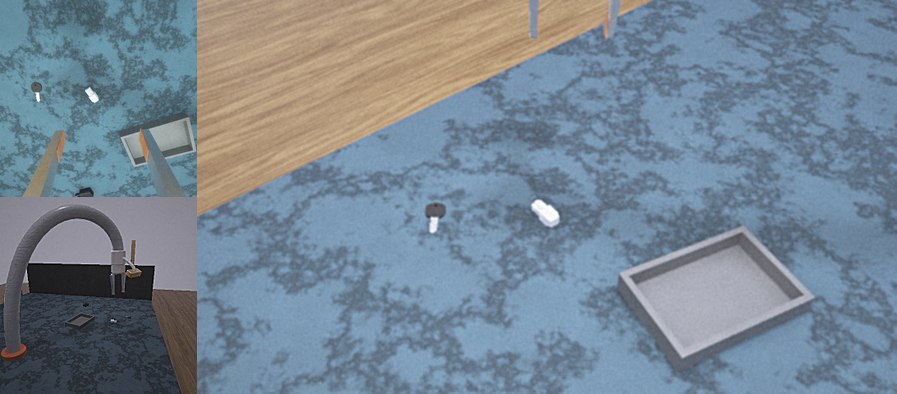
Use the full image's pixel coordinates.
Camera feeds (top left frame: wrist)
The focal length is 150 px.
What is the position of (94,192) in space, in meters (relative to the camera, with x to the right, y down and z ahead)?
(-0.013, 0.282, 0.471)

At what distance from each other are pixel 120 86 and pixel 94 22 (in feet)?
0.42

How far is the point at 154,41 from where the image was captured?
26.8cm

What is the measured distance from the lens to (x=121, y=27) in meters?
0.26

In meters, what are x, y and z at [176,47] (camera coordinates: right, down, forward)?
(0.141, -0.093, 0.271)

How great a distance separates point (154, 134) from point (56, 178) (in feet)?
0.99

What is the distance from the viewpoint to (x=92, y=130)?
36.3cm

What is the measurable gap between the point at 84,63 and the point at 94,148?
21.7cm

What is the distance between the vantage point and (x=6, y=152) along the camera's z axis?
406mm

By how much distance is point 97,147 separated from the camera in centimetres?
38.8

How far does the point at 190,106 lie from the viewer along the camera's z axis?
0.33m

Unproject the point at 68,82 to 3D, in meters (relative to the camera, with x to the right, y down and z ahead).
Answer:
(-0.061, -0.033, 0.309)

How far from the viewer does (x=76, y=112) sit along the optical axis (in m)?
0.34

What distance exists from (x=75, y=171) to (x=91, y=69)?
0.29 meters

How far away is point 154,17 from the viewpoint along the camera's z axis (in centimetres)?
25.0

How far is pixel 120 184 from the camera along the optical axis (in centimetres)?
44.9

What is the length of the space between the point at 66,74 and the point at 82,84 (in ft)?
0.12
